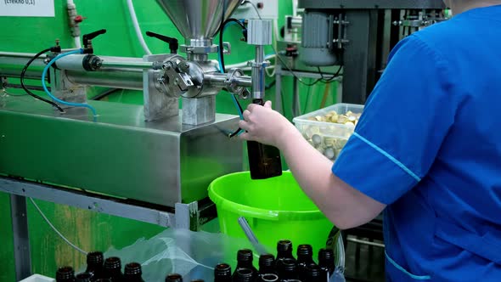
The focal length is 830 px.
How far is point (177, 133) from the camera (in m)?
2.092
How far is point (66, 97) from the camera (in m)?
2.406
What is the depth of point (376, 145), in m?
1.633
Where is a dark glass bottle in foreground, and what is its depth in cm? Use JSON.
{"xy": [263, 157], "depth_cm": 201.2}
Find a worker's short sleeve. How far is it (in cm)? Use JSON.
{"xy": [400, 125], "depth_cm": 161.4}
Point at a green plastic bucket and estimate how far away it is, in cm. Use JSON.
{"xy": [269, 210], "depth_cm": 206.0}
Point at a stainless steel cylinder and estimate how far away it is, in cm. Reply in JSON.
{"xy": [109, 78], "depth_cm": 229.6}
